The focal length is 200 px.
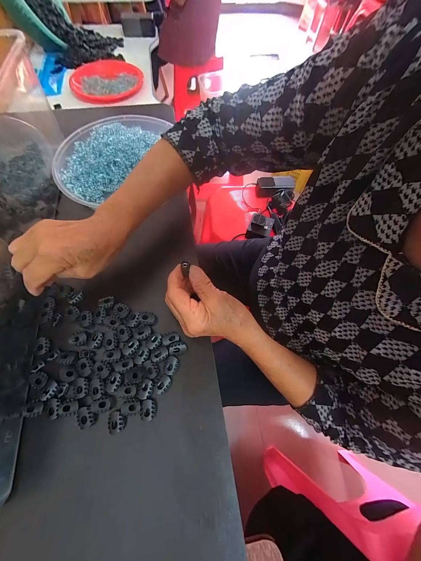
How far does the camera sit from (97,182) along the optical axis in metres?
0.359

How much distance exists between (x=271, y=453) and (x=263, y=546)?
53.9 centimetres

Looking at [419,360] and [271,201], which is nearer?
[419,360]

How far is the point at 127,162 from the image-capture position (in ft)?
1.176

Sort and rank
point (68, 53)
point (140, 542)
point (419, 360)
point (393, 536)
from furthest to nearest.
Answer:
point (68, 53) > point (393, 536) > point (140, 542) > point (419, 360)

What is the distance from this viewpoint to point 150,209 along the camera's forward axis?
26.2 cm

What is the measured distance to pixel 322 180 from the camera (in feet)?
0.698

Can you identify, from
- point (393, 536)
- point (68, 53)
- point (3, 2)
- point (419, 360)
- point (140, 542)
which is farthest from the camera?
point (68, 53)

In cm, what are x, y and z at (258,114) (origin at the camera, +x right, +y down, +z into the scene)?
(5.2, -17.9, 21.8)

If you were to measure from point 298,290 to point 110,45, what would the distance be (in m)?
1.203

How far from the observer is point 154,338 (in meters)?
0.262

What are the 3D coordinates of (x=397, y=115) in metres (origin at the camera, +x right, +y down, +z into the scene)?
(0.140, -0.124, 0.152)

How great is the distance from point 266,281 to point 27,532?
0.434 m

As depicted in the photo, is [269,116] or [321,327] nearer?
[269,116]

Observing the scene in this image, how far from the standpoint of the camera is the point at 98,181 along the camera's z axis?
0.360 m

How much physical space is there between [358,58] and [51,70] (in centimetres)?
111.6

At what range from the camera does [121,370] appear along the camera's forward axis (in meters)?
0.243

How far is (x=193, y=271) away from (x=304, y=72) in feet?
0.722

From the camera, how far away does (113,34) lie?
0.849 meters

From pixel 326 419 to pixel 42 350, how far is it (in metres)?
0.366

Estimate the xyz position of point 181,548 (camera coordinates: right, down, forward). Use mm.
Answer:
(-30, 275, 208)

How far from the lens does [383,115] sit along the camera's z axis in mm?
155

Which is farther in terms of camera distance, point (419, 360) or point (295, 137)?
point (295, 137)
